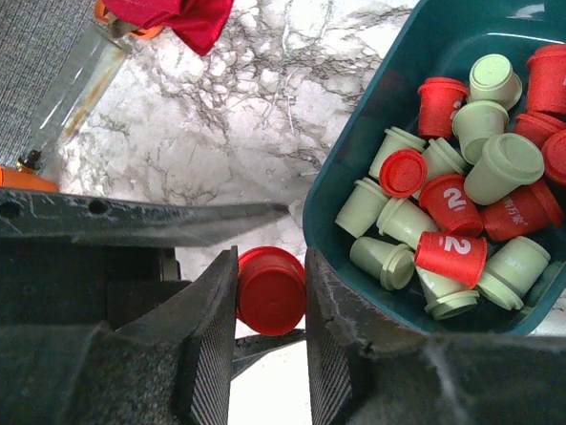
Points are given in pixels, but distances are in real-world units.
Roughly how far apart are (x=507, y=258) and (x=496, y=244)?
0.025 metres

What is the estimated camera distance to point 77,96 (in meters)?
0.603

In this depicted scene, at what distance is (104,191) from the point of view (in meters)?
0.535

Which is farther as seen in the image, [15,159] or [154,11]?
[15,159]

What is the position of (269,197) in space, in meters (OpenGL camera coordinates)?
(-0.014, 0.016, -0.384)

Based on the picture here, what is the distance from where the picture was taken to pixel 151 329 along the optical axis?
0.072 m

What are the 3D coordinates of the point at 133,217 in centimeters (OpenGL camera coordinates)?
(-6.4, -0.2, -15.7)

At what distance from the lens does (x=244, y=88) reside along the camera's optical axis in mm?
437

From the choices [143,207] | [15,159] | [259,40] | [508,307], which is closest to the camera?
[143,207]

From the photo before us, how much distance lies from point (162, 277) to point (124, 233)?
55mm

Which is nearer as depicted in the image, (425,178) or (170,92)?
(425,178)

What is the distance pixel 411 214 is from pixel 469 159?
0.054 meters

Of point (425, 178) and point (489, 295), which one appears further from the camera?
point (425, 178)

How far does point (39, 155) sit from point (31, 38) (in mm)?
192

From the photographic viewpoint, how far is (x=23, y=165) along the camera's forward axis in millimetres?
610

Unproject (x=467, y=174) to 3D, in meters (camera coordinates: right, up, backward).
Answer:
(0.132, 0.027, -0.270)

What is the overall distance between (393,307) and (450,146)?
12.1 cm

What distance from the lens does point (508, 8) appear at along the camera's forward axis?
27.8cm

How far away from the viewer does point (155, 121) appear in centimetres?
51.0

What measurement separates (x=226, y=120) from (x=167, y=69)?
0.157 meters

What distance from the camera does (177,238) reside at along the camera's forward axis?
0.564ft

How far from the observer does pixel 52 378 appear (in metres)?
0.031

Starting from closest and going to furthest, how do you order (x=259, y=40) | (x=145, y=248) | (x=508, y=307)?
1. (x=145, y=248)
2. (x=508, y=307)
3. (x=259, y=40)
